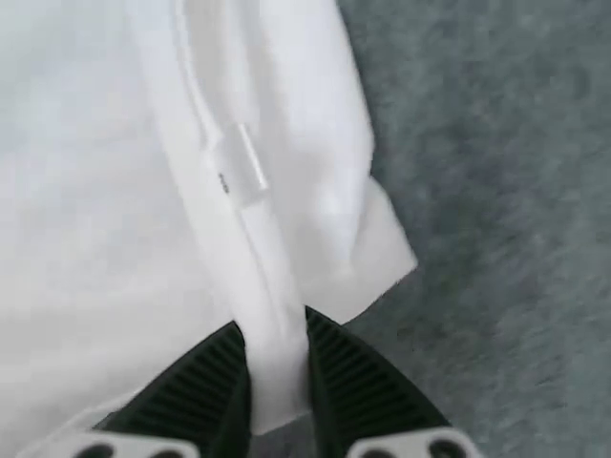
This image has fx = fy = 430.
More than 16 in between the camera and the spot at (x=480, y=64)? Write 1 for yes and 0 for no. 0
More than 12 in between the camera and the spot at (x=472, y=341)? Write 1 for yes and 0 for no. 0
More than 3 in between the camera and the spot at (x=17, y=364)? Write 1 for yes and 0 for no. 1
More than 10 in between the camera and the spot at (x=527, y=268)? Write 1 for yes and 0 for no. 0
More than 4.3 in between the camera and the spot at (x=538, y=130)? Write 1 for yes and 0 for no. 1
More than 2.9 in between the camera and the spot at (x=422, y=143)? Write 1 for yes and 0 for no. 1
